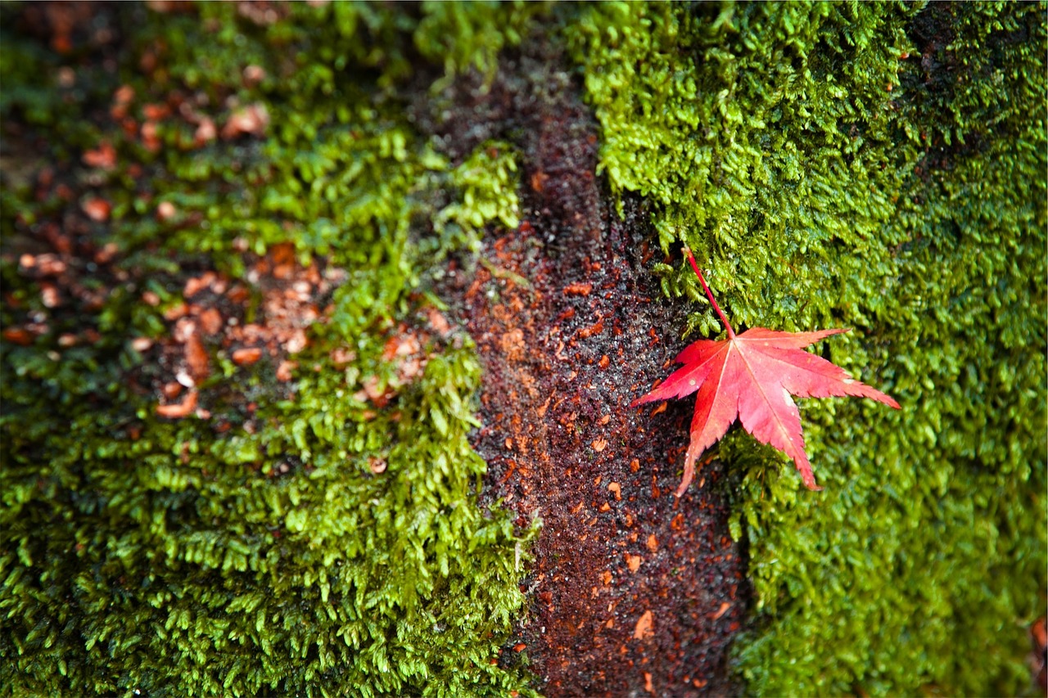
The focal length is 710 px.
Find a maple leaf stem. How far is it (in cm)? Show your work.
Position in the image: (710, 294)
Edge pixels: (684, 247), (733, 339)
Size in the image = √((733 − 684)² + (339 − 247)²) = 104 px
Real size ≈ 2.2 cm
Distance = focal length × real size / size in the image = 710 × 2.2 / 104 = 15.0 cm
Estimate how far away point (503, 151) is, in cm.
13.3
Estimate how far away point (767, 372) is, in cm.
14.8
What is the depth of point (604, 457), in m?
0.157
